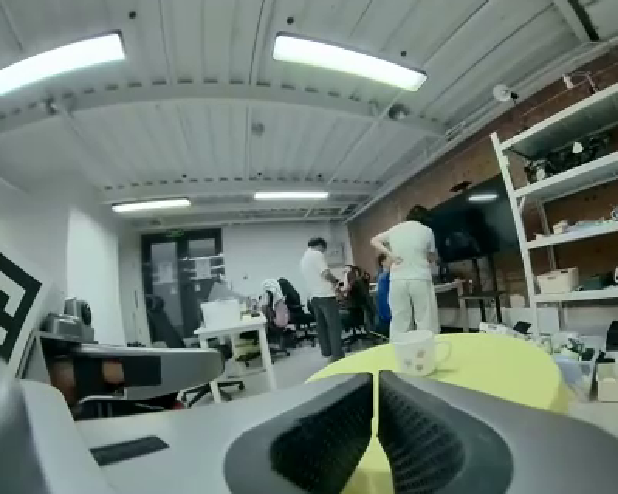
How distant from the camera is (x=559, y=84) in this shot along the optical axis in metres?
1.26

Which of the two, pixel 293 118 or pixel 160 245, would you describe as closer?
pixel 293 118

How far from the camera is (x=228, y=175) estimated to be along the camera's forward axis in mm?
4205

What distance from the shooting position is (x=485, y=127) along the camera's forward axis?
2283 mm

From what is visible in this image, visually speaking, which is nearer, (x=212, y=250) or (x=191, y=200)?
(x=191, y=200)

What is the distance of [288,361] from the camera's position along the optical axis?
3.52 m

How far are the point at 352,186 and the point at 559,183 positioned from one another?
3972 mm

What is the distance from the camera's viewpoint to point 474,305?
256.9cm

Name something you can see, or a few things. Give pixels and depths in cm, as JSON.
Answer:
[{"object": "cup", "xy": [418, 353], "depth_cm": 45.8}]

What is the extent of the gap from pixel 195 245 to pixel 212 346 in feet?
12.46

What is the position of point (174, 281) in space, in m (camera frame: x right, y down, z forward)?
(-3.299, 0.784, 5.632)

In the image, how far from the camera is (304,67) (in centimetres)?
211.4

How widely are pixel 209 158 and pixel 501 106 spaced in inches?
160.62

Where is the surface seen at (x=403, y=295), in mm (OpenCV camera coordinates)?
(874, 458, 2058)

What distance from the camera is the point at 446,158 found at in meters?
3.00

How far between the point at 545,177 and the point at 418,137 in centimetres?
245.5

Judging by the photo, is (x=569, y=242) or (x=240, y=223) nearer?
(x=569, y=242)

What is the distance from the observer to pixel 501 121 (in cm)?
205.2
